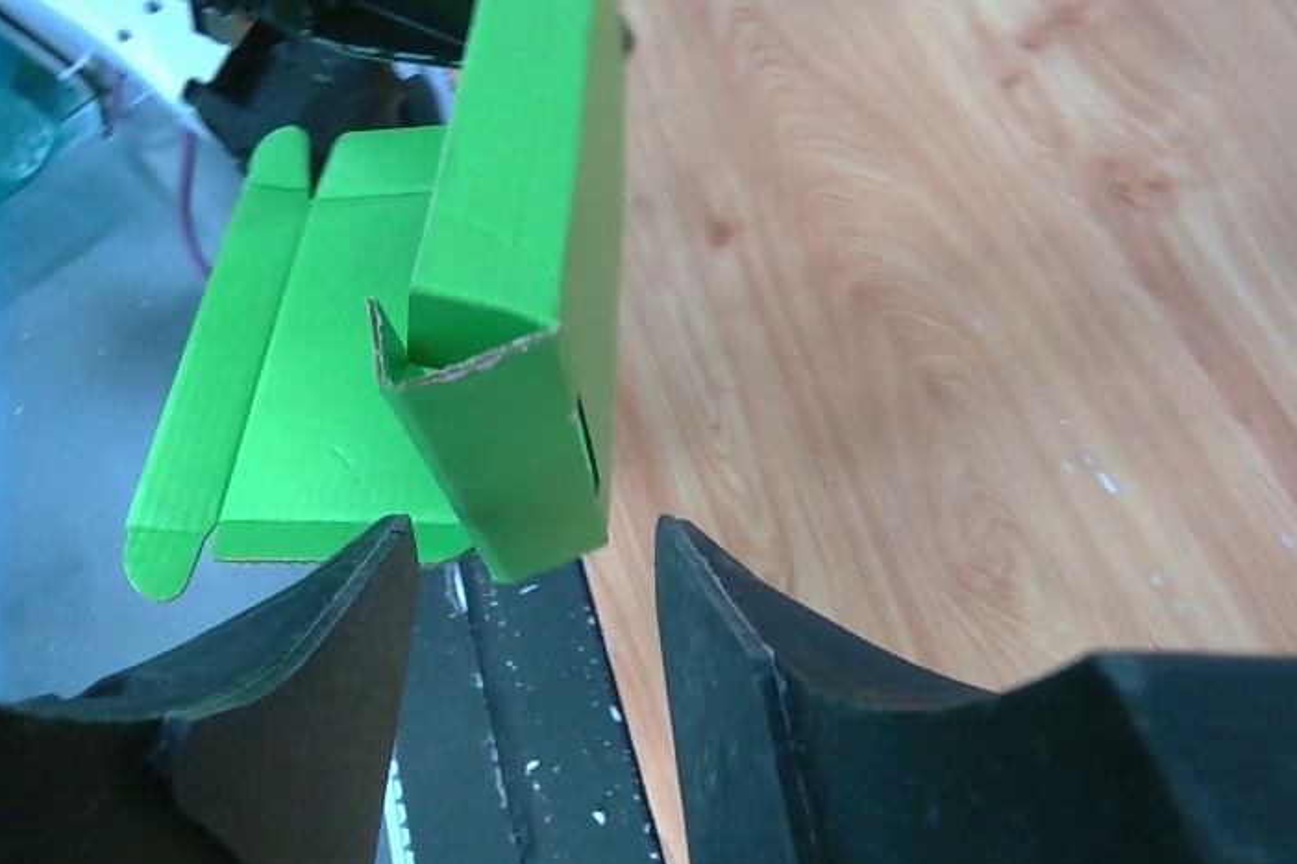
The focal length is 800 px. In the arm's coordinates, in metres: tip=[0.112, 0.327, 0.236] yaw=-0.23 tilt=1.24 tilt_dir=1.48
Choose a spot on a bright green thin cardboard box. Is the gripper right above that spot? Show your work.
Bright green thin cardboard box: pixel (393, 389)
Where the gripper would land: (529, 547)
Error right in the picture ≈ 0.002 m
Error up in the picture ≈ 0.013 m
Picture right, in the arm's axes = (cos(yaw), sin(yaw)) = (cos(-0.23), sin(-0.23)) = (0.974, -0.228)
Picture up, in the arm's axes = (-sin(yaw), cos(yaw)) = (0.228, 0.974)
Move = error right × picture right + error up × picture up = 0.002 × (0.974, -0.228) + 0.013 × (0.228, 0.974) = (0.005, 0.012) m
Goal = tip + move = (0.112, 0.327) + (0.005, 0.012) = (0.117, 0.339) m
Length of the move = √(0.005² + 0.012²) = 0.013 m
Lined up (within 0.02 m)? 0.013 < 0.02, so yes
